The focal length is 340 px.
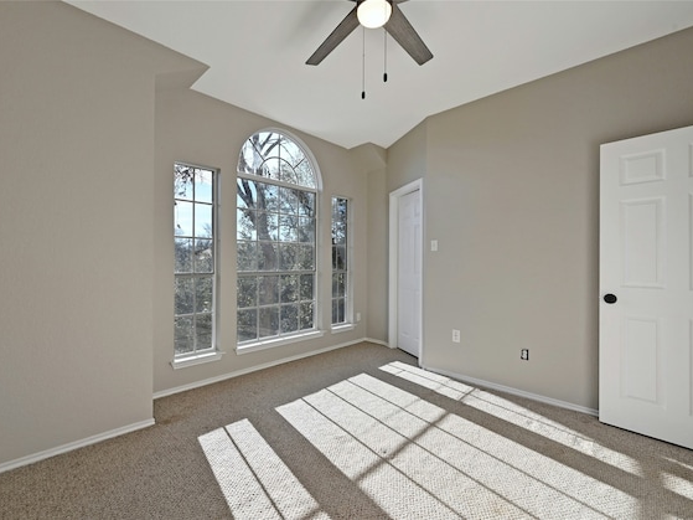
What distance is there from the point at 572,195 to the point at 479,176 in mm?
773

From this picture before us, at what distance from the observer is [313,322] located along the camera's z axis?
13.8 feet

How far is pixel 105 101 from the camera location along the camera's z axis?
2.15m

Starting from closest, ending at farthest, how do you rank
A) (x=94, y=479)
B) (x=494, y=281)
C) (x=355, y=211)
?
(x=94, y=479) < (x=494, y=281) < (x=355, y=211)

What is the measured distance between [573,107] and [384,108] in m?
1.58

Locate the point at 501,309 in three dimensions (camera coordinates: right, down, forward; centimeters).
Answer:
(137, 44, 312)

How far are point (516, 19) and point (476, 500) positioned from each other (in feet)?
9.19

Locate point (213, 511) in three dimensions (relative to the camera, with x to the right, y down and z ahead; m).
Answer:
(-0.62, 1.17, 1.57)

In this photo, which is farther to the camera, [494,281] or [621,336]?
[494,281]

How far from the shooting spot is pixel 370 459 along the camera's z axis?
6.52 feet

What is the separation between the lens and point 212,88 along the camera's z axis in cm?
299

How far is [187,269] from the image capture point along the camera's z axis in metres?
3.05

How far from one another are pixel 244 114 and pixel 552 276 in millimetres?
3158

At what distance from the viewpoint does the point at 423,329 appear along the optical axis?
3.67 meters

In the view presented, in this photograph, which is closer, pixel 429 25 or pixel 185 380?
pixel 429 25

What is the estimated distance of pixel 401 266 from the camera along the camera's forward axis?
4.48 m

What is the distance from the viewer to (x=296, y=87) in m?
3.02

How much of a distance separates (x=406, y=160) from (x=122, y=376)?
3.51 m

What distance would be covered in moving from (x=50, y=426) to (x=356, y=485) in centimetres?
182

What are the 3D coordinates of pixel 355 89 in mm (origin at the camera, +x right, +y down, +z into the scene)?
(70, -1523, 3080)

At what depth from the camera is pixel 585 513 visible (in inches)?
64.0

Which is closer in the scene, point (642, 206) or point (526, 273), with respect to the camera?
point (642, 206)

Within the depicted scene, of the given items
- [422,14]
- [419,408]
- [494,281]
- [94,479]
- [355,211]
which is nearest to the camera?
[94,479]
